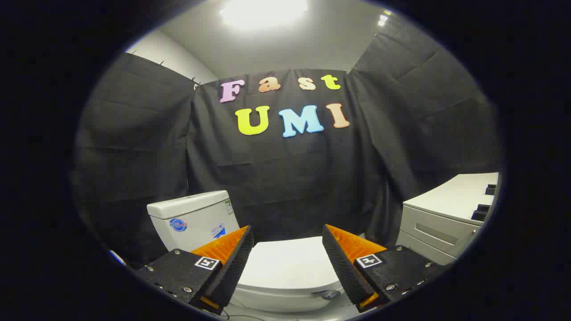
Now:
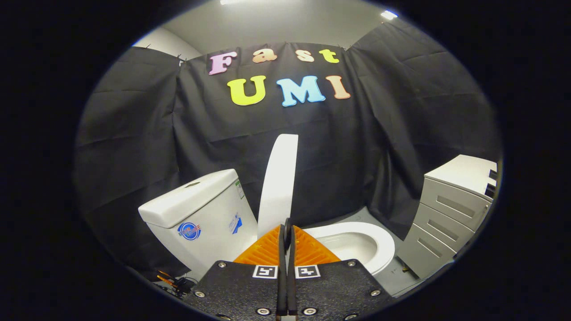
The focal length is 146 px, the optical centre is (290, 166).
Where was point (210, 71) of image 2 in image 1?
[220, 99]
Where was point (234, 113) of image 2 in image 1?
[240, 141]
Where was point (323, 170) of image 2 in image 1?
[319, 197]
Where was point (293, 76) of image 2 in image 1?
[294, 106]
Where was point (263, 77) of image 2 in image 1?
[267, 108]
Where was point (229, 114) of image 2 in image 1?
[235, 142]
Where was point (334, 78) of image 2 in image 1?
[334, 106]
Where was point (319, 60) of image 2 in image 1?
[320, 88]
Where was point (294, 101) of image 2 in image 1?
[294, 132]
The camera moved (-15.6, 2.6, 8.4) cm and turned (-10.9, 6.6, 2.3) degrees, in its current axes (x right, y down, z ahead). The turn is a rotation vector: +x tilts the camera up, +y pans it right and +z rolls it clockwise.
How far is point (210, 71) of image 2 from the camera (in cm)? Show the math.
In image 1: (220, 99)
Lens distortion: too large to triangulate
Depth ≈ 92.2 cm
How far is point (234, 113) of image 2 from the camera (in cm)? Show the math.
In image 1: (240, 141)
Lens distortion: too large to triangulate
Depth ≈ 100.3 cm
